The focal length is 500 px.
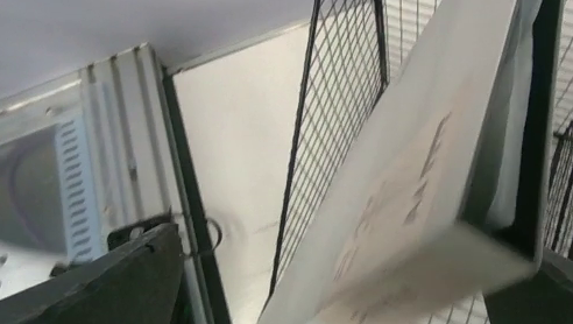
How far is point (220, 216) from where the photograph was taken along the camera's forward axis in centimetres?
51.5

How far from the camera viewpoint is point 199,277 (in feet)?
1.624

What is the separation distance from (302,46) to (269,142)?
0.120 meters

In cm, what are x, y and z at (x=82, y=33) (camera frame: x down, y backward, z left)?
(-14.2, -58.0, 22.4)

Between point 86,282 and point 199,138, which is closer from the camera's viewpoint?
point 86,282

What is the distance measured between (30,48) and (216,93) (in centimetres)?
20.8

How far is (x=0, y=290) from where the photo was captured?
0.348 metres

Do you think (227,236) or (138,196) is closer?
(227,236)

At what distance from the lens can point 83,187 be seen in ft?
1.853

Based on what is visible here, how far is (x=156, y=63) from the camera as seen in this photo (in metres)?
0.620

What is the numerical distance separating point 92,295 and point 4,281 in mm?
301

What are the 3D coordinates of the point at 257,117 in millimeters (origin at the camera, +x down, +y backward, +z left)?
(-48, -546, 29)

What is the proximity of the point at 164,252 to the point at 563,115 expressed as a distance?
44.7 centimetres

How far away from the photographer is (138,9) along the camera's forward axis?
1.871ft

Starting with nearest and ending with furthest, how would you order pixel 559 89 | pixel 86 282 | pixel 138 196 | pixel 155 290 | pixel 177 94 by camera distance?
pixel 86 282
pixel 155 290
pixel 559 89
pixel 138 196
pixel 177 94

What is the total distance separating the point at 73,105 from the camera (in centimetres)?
61.0

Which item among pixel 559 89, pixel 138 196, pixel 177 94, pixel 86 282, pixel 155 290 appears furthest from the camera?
pixel 177 94

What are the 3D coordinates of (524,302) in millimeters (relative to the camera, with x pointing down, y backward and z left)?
(31, -107, -53)

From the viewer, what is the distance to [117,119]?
1.925ft

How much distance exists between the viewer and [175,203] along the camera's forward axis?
0.527 m

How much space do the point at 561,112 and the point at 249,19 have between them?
37.0 cm

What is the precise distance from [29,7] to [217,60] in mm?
191

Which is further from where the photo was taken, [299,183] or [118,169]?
[118,169]
